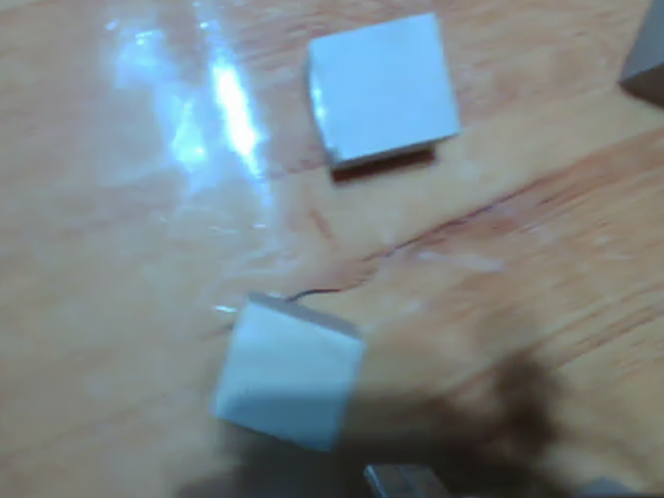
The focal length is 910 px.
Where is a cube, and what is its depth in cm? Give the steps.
Position in the image: (288, 375)
Endpoints: (226, 352), (350, 391)
Span in pixels = √((350 − 226)² + (391 − 352)²) = 130 px
Real span ≈ 5.1 cm
Depth = focal length × real span ÷ span in pixels = 910 × 5.1 ÷ 130 = 35.7 cm
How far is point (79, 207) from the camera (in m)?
0.404
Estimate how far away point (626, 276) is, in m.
0.409
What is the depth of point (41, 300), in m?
0.405
